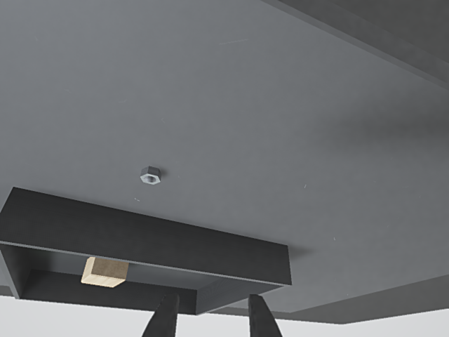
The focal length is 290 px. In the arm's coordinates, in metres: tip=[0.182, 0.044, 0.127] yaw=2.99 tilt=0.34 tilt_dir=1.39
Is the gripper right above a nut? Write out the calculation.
Nut: pixel (151, 172)
Going straight down, the gripper lands at: (220, 118)
Offset right in the image ≈ -0.048 m
Offset up in the image ≈ -0.051 m
Image right, in the arm's axes = (cos(yaw), sin(yaw)) = (cos(2.99), sin(2.99)) = (-0.989, 0.151)
Image up, in the arm's axes = (-sin(yaw), cos(yaw)) = (-0.151, -0.989)
Move = offset right · image right + offset up · image up = -0.048 · (-0.989, 0.151) + (-0.051) · (-0.151, -0.989) = (0.055, 0.043) m
Goal = tip + move = (0.182, 0.044) + (0.055, 0.043) = (0.237, 0.087) m
Distance to move = √(0.055² + 0.043²) = 0.070 m
Lined up (within 0.02 m)? 0.070 ≥ 0.02, so no
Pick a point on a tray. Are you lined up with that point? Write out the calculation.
Tray: pixel (132, 245)
Going straight down, the gripper lands at: (220, 118)
Offset right in the image ≈ -0.073 m
Offset up in the image ≈ -0.130 m
Image right, in the arm's axes = (cos(yaw), sin(yaw)) = (cos(2.99), sin(2.99)) = (-0.989, 0.151)
Image up, in the arm's axes = (-sin(yaw), cos(yaw)) = (-0.151, -0.989)
Move = offset right · image right + offset up · image up = -0.073 · (-0.989, 0.151) + (-0.130) · (-0.151, -0.989) = (0.092, 0.118) m
Goal = tip + move = (0.182, 0.044) + (0.092, 0.118) = (0.274, 0.162) m
Distance to move = √(0.092² + 0.118²) = 0.150 m
Lined up (within 0.02 m)? 0.150 ≥ 0.02, so no
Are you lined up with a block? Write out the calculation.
Block: pixel (104, 272)
Going straight down, the gripper lands at: (220, 118)
Offset right in the image ≈ -0.130 m
Offset up in the image ≈ -0.234 m
Image right, in the arm's axes = (cos(yaw), sin(yaw)) = (cos(2.99), sin(2.99)) = (-0.989, 0.151)
Image up, in the arm's axes = (-sin(yaw), cos(yaw)) = (-0.151, -0.989)
Move = offset right · image right + offset up · image up = -0.130 · (-0.989, 0.151) + (-0.234) · (-0.151, -0.989) = (0.164, 0.212) m
Goal = tip + move = (0.182, 0.044) + (0.164, 0.212) = (0.346, 0.256) m
Distance to move = √(0.164² + 0.212²) = 0.268 m
Lined up (within 0.02 m)? 0.268 ≥ 0.02, so no
